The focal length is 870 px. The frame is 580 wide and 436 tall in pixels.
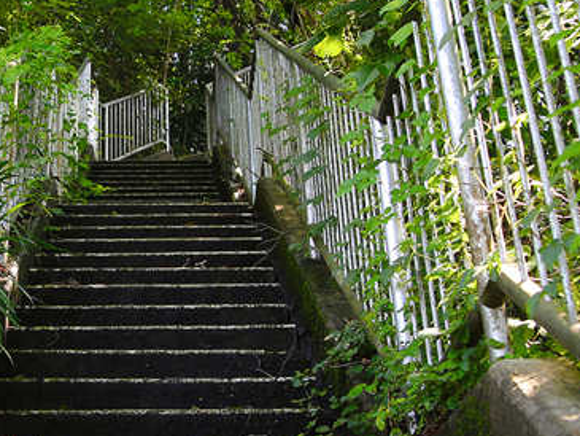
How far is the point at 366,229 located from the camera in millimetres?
2905

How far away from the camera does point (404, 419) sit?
2.78 meters

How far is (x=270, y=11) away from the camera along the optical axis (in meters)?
8.63

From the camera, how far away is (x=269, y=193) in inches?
222

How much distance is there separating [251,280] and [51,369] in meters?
1.49

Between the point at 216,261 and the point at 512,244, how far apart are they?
2.89 metres

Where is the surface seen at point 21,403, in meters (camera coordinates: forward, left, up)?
(3.42, 1.09, -0.75)

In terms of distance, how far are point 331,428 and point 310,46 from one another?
190 cm

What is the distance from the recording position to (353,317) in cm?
369

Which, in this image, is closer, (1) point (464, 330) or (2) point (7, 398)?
(1) point (464, 330)

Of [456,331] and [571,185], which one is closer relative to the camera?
[571,185]

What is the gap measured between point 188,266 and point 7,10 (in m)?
5.24

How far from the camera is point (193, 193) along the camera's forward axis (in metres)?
8.12

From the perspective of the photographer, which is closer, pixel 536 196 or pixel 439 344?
pixel 536 196

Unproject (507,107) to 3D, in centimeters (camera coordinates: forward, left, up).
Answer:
(206, -47, 25)

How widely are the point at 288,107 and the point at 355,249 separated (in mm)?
1500

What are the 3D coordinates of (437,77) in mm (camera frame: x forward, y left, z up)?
(2484, -389, 385)

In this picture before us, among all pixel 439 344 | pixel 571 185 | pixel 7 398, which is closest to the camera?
pixel 571 185

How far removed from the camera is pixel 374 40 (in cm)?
371

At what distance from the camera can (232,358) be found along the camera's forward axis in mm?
3793

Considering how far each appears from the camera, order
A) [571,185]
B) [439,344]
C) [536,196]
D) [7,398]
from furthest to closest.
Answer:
[7,398]
[439,344]
[536,196]
[571,185]

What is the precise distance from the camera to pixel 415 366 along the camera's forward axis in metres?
2.67

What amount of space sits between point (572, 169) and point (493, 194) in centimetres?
43
